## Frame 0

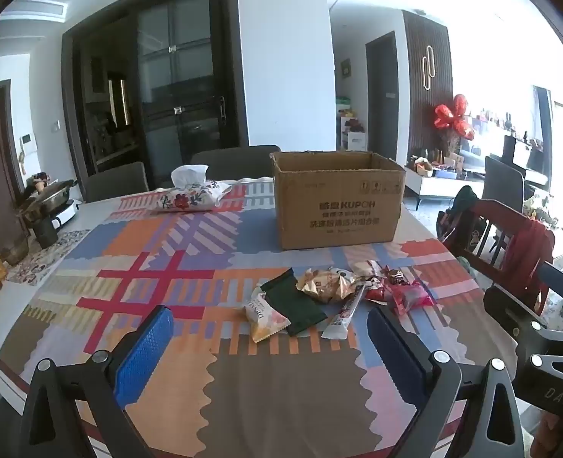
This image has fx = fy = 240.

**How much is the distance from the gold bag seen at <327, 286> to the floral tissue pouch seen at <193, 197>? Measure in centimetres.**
approx. 44.2cm

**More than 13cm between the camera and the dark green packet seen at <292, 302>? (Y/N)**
Y

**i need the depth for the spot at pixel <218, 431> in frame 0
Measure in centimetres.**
approx. 16.2cm

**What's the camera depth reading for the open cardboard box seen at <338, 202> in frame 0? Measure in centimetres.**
approx. 38.8cm

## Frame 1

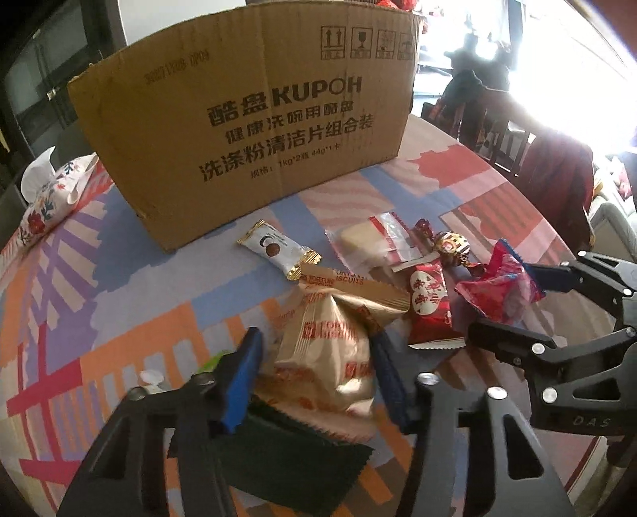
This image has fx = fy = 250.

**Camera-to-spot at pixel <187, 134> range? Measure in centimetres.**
approx. 10.6cm

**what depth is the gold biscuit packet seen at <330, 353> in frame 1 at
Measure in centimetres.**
approx. 8.6cm

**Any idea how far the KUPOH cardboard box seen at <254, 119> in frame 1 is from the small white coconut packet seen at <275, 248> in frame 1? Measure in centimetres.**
approx. 8.3cm

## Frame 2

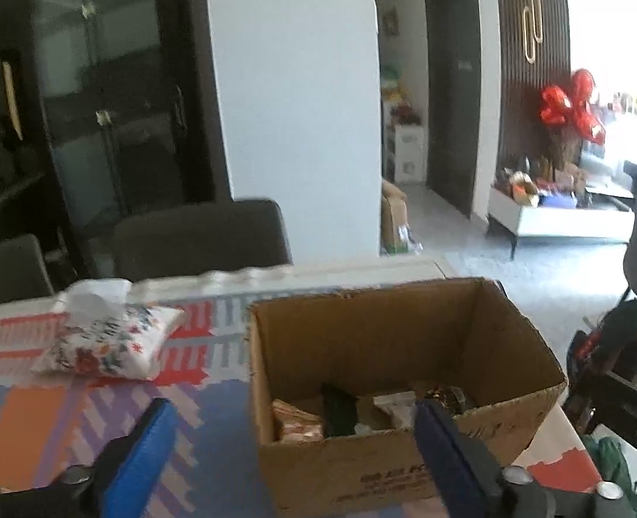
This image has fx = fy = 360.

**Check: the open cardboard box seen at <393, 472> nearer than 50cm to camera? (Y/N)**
Y

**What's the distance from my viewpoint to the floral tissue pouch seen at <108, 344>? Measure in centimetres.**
approx. 40.7cm

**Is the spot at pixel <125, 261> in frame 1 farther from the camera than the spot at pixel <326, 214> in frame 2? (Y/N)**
N

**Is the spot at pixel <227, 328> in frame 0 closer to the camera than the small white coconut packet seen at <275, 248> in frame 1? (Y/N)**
N

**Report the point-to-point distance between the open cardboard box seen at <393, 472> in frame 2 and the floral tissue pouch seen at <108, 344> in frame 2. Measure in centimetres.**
approx. 38.6cm

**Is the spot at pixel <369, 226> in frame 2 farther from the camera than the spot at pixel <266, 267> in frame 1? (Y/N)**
Y

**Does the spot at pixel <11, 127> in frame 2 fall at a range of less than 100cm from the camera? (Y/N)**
N

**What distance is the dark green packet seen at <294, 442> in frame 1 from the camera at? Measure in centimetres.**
approx. 9.1cm

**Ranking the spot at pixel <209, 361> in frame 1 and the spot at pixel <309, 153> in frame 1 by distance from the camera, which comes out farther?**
the spot at pixel <309, 153> in frame 1

